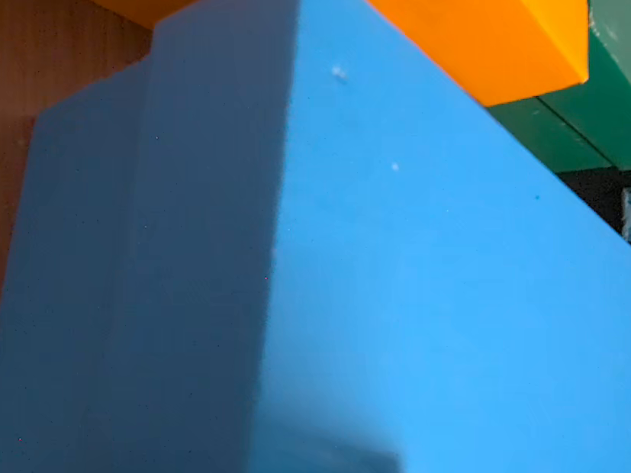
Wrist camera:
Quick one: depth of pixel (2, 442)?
Roughly 0.130m from the viewpoint.
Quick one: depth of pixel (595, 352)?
Roughly 0.196m from the viewpoint.
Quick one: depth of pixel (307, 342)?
Roughly 0.082m from the viewpoint.
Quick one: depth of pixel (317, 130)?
Roughly 0.085m from the viewpoint.
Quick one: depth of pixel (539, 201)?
Roughly 0.159m from the viewpoint.
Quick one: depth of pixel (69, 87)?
Roughly 0.163m from the viewpoint.
